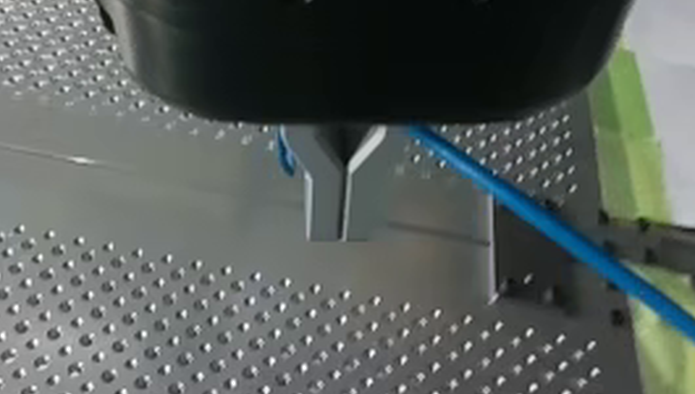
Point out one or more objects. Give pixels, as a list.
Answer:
- blue cable [607, 269]

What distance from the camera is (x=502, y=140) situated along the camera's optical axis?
65.0 cm

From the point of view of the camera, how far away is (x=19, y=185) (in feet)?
1.768

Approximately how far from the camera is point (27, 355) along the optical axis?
0.458m

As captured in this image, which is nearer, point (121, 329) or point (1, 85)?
point (121, 329)

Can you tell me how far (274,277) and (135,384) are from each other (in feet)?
0.377

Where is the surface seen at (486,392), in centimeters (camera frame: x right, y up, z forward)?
(8.4, -11.9, 49.6)

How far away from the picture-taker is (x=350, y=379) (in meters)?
0.483

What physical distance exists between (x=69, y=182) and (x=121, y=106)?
0.086m

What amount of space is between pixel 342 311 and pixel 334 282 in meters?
0.024

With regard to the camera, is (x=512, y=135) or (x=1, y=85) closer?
(x=1, y=85)

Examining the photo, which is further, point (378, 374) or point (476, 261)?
point (476, 261)

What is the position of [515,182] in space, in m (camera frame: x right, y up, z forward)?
(0.128, 0.011, 0.623)

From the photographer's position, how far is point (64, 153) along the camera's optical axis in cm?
56.5

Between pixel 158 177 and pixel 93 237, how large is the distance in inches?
2.73

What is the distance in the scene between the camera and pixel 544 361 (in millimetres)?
517

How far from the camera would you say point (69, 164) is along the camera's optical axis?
56.0cm

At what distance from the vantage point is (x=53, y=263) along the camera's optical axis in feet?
1.646
